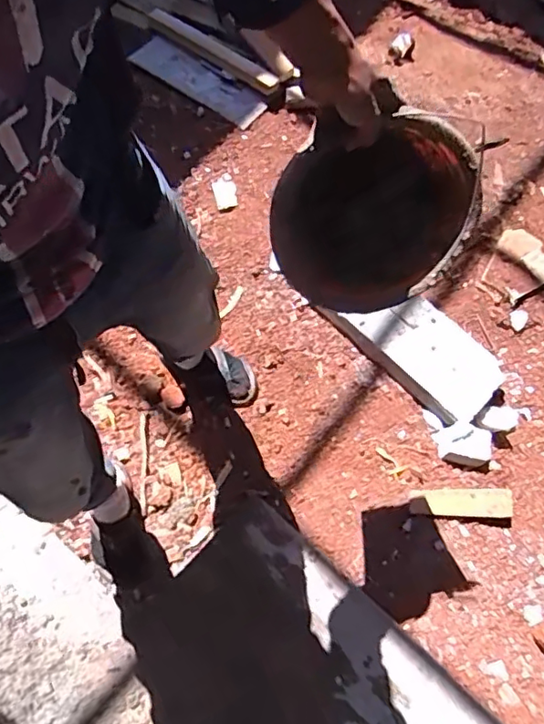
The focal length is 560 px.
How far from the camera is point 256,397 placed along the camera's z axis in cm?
137.5

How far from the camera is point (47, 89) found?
28.5cm

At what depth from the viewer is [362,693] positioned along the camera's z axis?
3.573ft

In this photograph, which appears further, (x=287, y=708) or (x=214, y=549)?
(x=214, y=549)

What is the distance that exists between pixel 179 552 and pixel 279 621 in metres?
0.259

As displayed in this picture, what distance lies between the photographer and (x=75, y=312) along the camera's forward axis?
1.888ft

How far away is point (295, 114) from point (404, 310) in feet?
2.455

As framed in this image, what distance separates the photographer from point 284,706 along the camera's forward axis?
1092 mm

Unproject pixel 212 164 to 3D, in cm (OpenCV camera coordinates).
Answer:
(-17.4, -57.4, 163.1)

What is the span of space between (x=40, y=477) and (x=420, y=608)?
870 millimetres

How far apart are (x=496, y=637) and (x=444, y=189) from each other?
0.975 m

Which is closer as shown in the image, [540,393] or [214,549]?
[214,549]

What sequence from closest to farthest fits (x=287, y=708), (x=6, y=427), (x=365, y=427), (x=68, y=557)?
(x=6, y=427) < (x=287, y=708) < (x=68, y=557) < (x=365, y=427)

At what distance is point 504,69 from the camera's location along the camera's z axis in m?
1.839

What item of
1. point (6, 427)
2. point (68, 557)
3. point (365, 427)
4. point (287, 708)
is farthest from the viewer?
point (365, 427)

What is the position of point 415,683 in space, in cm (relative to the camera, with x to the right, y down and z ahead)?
(28.0, 62.8, 109.5)

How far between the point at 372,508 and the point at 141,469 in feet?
1.784

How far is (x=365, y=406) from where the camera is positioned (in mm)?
1379

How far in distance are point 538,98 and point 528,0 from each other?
380mm

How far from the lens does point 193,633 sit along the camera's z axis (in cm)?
115.7

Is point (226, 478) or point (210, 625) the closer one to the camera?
point (210, 625)

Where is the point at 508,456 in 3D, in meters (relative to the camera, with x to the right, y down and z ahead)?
(0.570, 0.227, 1.350)

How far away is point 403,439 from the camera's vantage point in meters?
1.355
